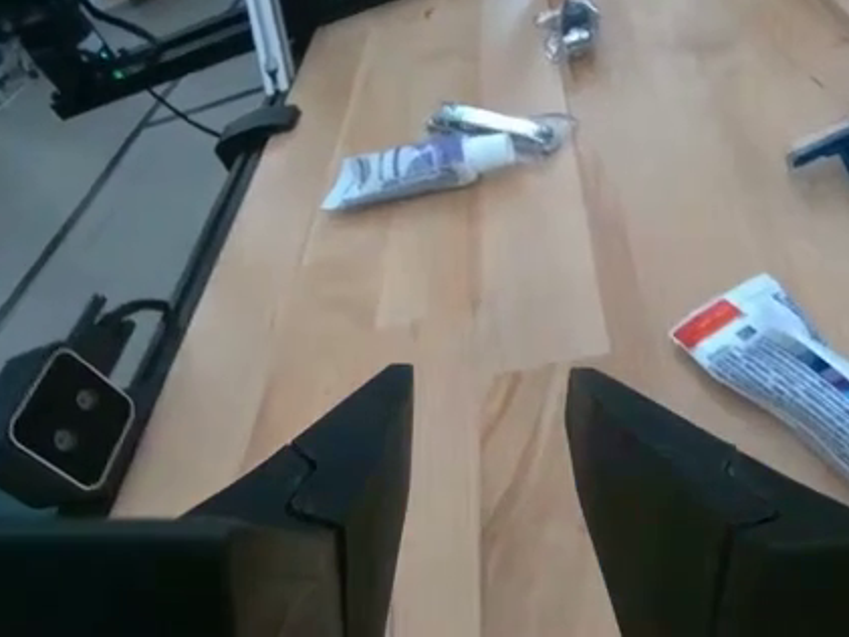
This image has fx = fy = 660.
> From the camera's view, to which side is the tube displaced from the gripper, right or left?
right
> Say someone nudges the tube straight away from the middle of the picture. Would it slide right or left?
right
